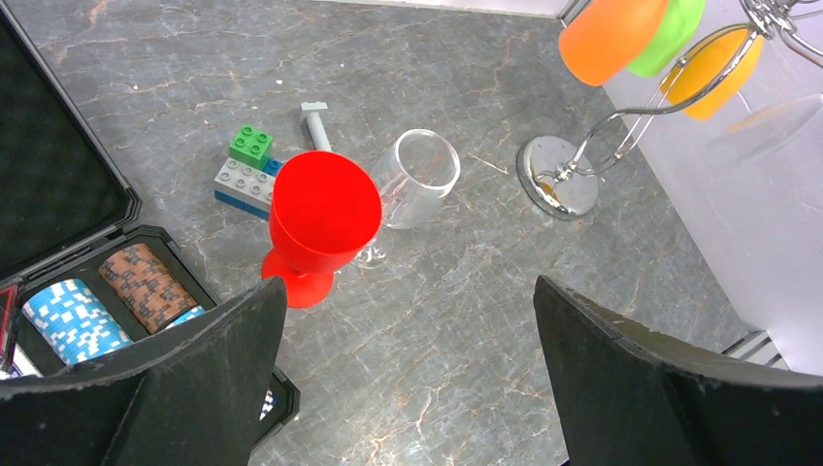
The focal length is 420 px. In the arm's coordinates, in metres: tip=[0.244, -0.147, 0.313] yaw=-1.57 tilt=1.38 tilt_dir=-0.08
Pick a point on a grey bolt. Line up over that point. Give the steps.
Grey bolt: at (314, 120)
Spot straight below the gripper: (297, 391)
Offset right in the image ~ -0.022 m (measured parallel to the ground, though from here the point appears right of the landing spot)
Offset up in the image ~ 0.300 m
Image right, in the arm's axes = (cos(yaw), sin(yaw)) = (cos(-1.57), sin(-1.57)) = (0.001, -1.000)
Image up, in the arm's axes = (-sin(yaw), cos(yaw)) = (1.000, 0.001)
Move = offset right * image right + offset up * image up = -0.022 * (0.001, -1.000) + 0.300 * (1.000, 0.001) = (0.300, 0.022) m
New position = tip + move = (0.244, -0.147) + (0.300, 0.022) = (0.544, -0.125) m
Length of the move = sqrt(0.300**2 + 0.022**2) = 0.301 m
Lined up before moving (within 0.02 m)? 0.301 >= 0.02, so no
